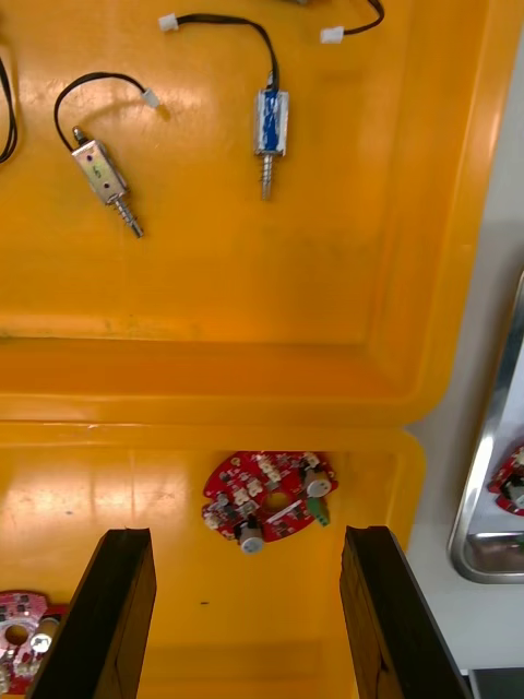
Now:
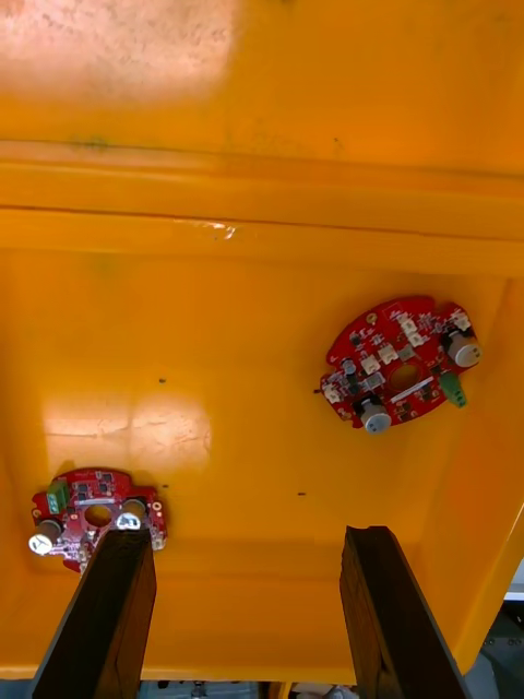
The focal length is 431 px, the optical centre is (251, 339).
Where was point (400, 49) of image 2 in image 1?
[234, 265]
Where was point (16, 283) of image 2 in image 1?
out of view
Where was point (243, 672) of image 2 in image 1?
out of view
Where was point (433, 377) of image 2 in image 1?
[301, 500]
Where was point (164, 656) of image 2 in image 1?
out of view
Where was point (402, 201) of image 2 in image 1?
[215, 404]
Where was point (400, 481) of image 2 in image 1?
[291, 586]
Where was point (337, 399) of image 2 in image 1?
[216, 526]
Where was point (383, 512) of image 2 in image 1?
[281, 615]
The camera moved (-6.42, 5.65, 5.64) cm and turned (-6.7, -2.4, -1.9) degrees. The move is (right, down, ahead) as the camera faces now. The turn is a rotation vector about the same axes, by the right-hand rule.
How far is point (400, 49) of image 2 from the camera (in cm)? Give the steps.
Match in image 1: (234, 265)
Lens distortion: small
With the camera's turn undone = (234, 265) rotated by (6.7, 2.4, 1.9) degrees = (255, 212)
Shift in y = 212 - 49 = 163 px
Pixels from centre = 212 - 339 = -127 px
Depth = (focal length * move down - pixels from centre * move ahead) / shift = (431 * 5.65 - (-127) * 5.64) / 163 = (2435.15 - (-716.28)) / 163 = 3151.43 / 163 = 19.3 cm
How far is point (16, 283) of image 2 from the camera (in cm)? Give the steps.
Match in image 1: out of view, so can't triangulate
Depth by eye ~ 23.1 cm
